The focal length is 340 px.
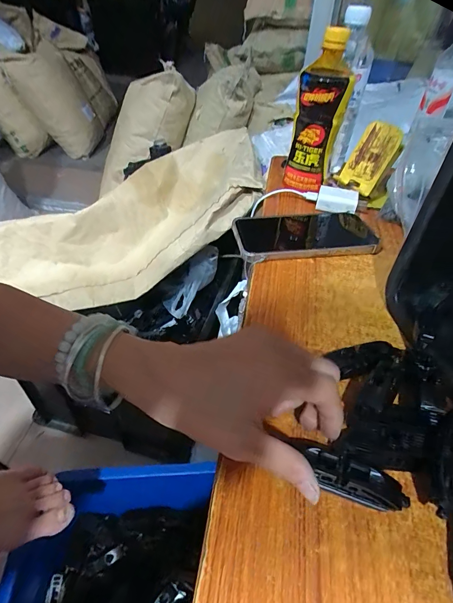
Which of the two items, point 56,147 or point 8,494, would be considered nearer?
point 8,494

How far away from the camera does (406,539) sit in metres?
0.199

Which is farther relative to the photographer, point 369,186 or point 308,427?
point 369,186

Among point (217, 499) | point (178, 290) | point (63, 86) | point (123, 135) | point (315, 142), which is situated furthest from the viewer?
point (63, 86)

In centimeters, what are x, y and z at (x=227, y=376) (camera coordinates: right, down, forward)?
(0.1, 4.2, 19.2)

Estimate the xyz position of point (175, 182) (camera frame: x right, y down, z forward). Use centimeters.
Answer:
(-11.7, -27.4, 79.1)

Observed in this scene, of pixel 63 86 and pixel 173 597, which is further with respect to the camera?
pixel 63 86

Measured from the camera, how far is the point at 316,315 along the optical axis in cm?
33.4

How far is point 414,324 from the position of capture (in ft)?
0.942

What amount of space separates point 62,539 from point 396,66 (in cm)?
168.9

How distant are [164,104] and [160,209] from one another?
70.4 centimetres

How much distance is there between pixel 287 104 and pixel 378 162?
32.74 inches

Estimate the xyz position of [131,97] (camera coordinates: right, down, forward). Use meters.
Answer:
(-0.373, -0.806, 1.356)

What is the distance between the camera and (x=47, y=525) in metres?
0.364

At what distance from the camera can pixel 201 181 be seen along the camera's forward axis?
773 mm

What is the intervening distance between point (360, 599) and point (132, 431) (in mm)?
617

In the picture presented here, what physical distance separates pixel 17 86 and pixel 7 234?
1622mm

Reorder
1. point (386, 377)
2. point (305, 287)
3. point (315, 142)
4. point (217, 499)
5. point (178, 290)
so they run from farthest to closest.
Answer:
point (178, 290) → point (315, 142) → point (305, 287) → point (386, 377) → point (217, 499)

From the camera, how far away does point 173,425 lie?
18.9 cm

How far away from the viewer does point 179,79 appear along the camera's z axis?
119.6 centimetres

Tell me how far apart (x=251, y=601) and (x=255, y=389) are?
106 millimetres

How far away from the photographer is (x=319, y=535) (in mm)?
199

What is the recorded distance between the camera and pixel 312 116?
426 millimetres
